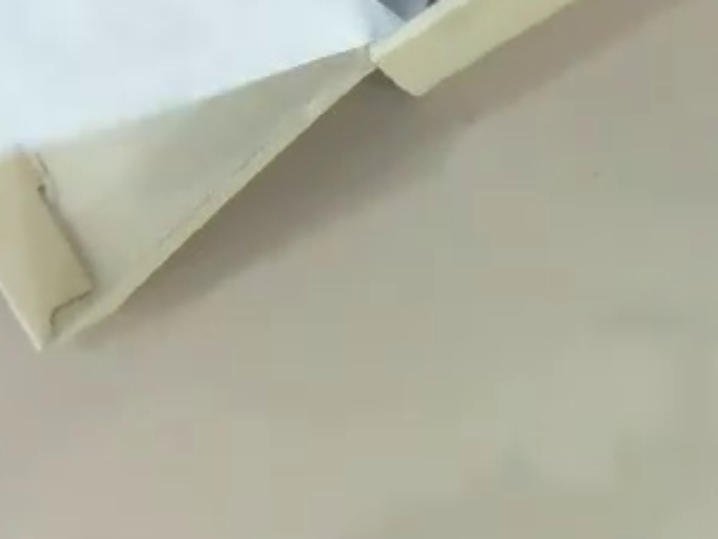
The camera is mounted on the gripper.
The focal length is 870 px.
From the camera's point of view, is point (647, 194) or point (91, 363) farther away? Answer in JSON.
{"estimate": "point (91, 363)"}
depth from camera for point (70, 513)
I need it in m. Answer in JSON.
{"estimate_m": 0.430}
Tell me the distance from the viewpoint to point (440, 270). I need it in m. Answer in JSON.
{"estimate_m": 0.370}
Estimate depth: point (485, 473). I need it in m. Answer in JSON.
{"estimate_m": 0.374}
how far away is point (499, 53) from point (485, 473)
I need it in m. Answer in JSON.
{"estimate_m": 0.182}
For the log: distance between point (647, 194) and point (91, 363)? I need it in m. Answer in JSON.
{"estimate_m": 0.272}
What distance separates point (440, 270) from point (306, 294)? I need it in m. Answer in JSON.
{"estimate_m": 0.061}
how far away is point (499, 53) from the camera in this shot
I need it in m. Answer in JSON.
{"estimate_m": 0.355}
